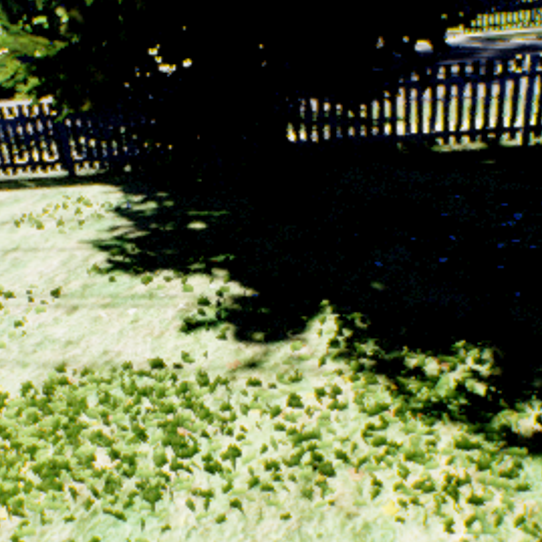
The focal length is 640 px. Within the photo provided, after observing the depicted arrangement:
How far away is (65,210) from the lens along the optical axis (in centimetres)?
950

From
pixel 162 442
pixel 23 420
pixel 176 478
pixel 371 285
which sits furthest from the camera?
pixel 371 285

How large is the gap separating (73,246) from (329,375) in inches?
172

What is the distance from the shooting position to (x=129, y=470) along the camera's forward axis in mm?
4040

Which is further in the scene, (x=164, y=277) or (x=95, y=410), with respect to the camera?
(x=164, y=277)

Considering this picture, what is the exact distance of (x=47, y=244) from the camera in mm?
8177

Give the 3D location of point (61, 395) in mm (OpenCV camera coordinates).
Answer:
(-1650, 984, 4842)

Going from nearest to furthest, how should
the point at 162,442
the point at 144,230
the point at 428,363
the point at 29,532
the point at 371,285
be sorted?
the point at 29,532, the point at 162,442, the point at 428,363, the point at 371,285, the point at 144,230

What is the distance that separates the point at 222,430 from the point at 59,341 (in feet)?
7.10

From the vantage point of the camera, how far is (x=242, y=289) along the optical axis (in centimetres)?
655

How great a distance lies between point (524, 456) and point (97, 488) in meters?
2.65

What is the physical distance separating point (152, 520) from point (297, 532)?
2.79 ft

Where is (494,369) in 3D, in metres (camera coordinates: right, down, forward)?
(1.62, 0.74, 5.00)

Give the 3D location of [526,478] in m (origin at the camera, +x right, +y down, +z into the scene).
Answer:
(1.46, 1.22, 3.95)

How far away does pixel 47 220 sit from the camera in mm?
9116

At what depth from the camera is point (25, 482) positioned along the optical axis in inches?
155

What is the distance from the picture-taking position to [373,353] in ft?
16.9

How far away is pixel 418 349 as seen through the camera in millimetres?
5223

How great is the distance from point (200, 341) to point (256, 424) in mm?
1360

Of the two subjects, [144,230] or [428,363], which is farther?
[144,230]

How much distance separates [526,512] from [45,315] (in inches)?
180

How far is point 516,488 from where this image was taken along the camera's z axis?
3.85 m

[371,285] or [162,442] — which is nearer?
[162,442]
